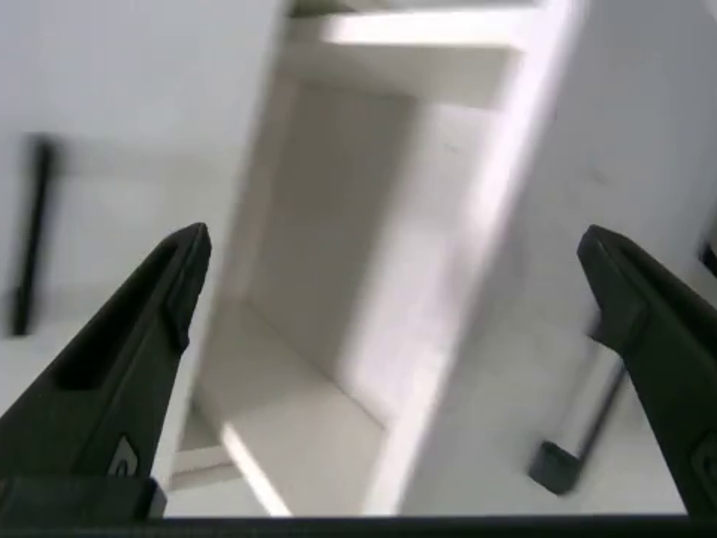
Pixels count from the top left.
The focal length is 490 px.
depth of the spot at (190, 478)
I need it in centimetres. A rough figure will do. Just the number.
37
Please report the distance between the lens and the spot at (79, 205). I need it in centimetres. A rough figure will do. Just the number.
27
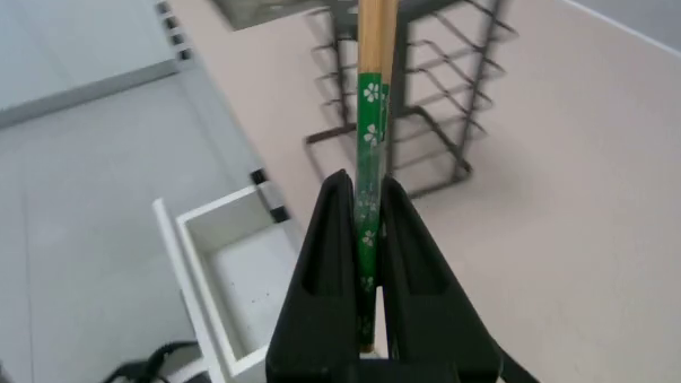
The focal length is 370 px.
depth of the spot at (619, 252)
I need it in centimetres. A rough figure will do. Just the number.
35
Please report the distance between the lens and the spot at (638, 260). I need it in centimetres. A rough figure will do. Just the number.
34
